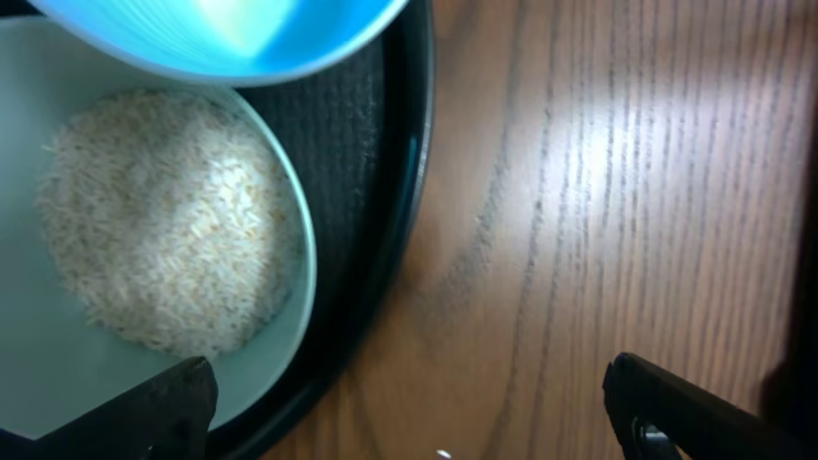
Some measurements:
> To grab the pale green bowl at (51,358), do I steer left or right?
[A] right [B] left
B
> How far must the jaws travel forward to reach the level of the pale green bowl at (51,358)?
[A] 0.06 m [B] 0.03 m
B
